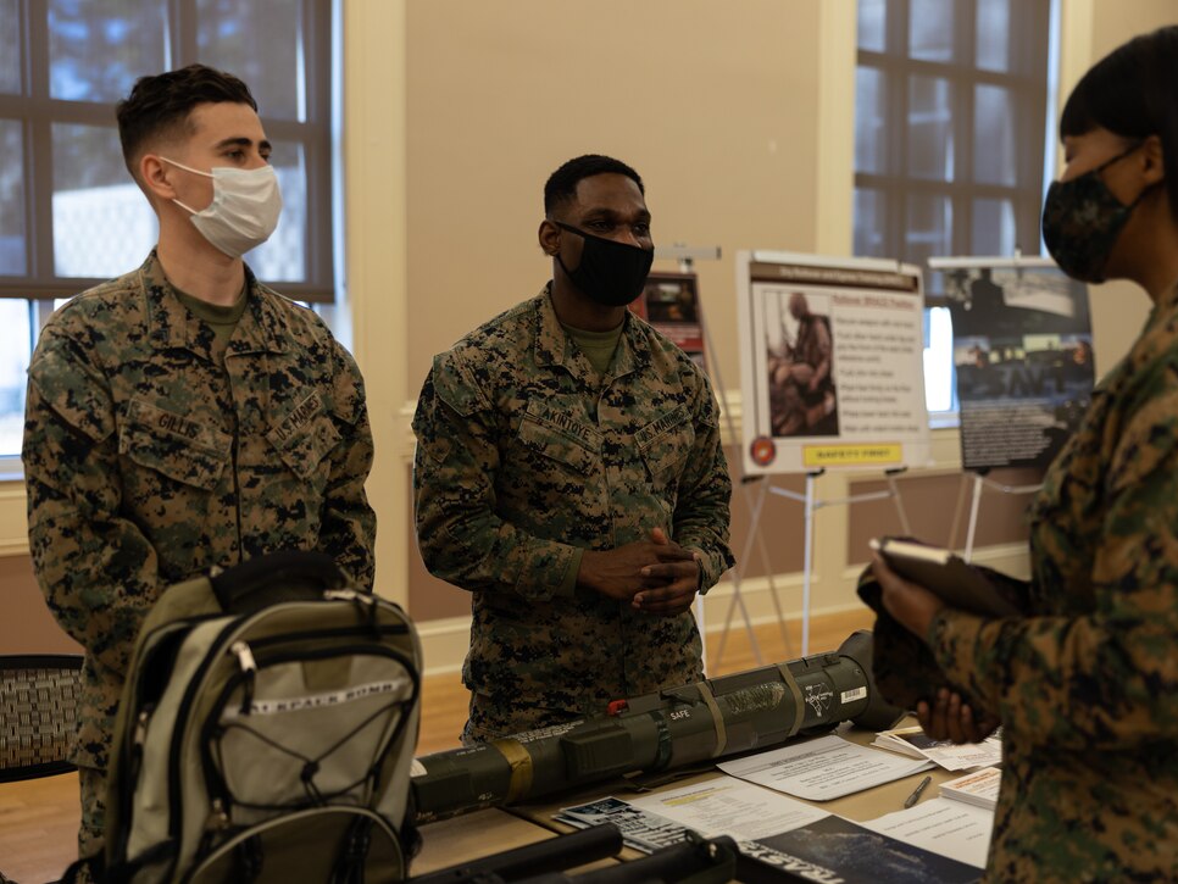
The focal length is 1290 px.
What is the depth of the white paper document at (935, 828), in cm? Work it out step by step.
Edge pixels: (863, 823), (986, 864)
Real size ≈ 15.7 cm
Apparent size = √((986 − 863)² + (864 − 823)²) = 130 px
Distance = focal length × real size ÷ apparent size = 1290 × 15.7 ÷ 130 = 155.8 cm
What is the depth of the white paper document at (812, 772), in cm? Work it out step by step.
Edge pixels: (719, 764), (930, 768)
Real size ≈ 28.9 cm
Apparent size = √((930 − 719)² + (768 − 764)²) = 211 px
Distance = focal length × real size ÷ apparent size = 1290 × 28.9 ÷ 211 = 176.7 cm
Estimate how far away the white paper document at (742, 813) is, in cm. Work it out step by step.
Edge pixels: (630, 803), (829, 814)
Real size ≈ 24.8 cm
Apparent size = √((829 − 630)² + (814 − 803)²) = 199 px
Distance = focal length × real size ÷ apparent size = 1290 × 24.8 ÷ 199 = 160.8 cm
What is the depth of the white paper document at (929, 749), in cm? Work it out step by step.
Edge pixels: (873, 744), (1001, 754)
Real size ≈ 18.6 cm
Apparent size = √((1001 − 873)² + (754 − 744)²) = 128 px
Distance = focal length × real size ÷ apparent size = 1290 × 18.6 ÷ 128 = 187.5 cm
